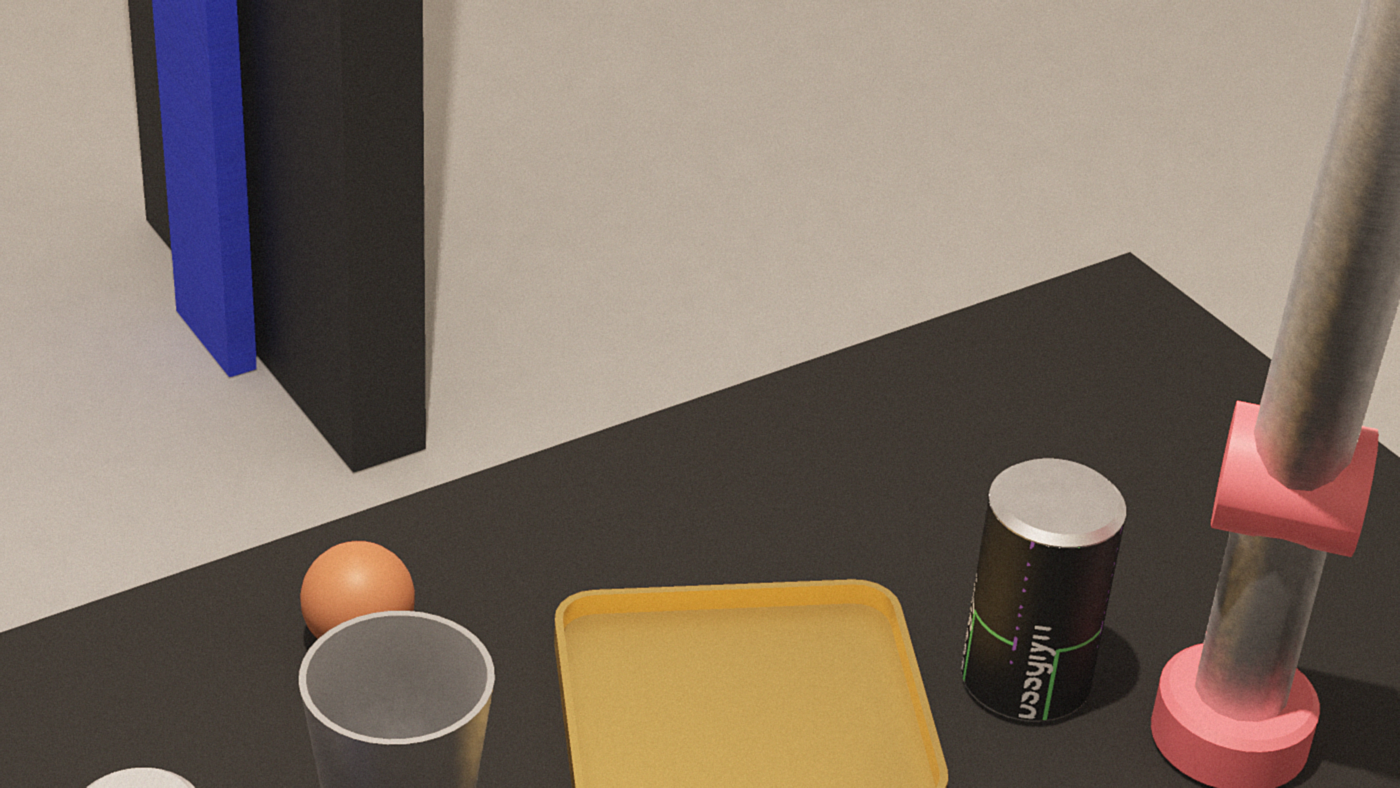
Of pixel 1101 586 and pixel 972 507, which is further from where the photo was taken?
pixel 972 507

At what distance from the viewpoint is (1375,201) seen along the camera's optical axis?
1.020 metres

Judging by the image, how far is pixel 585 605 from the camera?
132.8 centimetres

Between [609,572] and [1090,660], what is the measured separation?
0.259m

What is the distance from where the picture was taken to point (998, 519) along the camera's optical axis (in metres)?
1.233

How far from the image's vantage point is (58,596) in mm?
2637

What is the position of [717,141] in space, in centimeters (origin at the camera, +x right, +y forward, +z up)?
(2.3, 342.8, 33.5)

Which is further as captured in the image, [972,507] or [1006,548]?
[972,507]

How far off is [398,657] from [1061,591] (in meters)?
0.317

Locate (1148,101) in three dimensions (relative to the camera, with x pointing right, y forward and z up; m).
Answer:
(0.621, 3.581, 0.405)

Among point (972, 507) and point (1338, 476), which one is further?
point (972, 507)

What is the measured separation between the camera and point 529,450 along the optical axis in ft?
9.432

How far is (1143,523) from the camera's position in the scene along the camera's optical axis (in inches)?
56.06

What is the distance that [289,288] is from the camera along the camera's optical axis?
9.264ft

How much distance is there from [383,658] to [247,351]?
1.812 metres

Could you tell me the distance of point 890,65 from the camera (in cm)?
362.0

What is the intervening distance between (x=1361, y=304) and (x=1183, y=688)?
274mm
